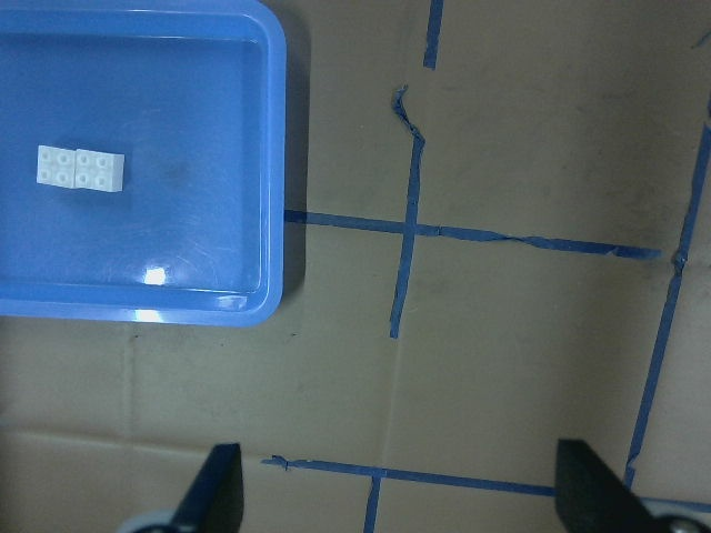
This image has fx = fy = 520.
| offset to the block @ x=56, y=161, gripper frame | left: 10.5 inches / up: 4.5 inches / forward: 11.3 inches |
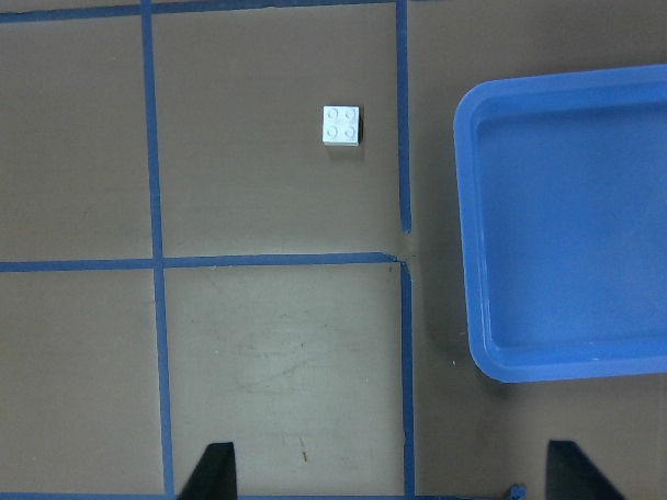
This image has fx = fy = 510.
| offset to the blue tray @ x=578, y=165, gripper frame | right: 7.5 inches / up: 4.5 inches / forward: 12.8 inches |
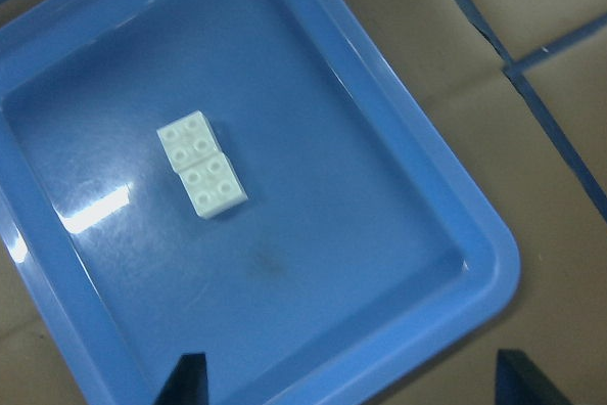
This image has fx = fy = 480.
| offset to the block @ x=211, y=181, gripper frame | left: 3.1 inches / up: 1.9 inches / forward: 6.0 inches |
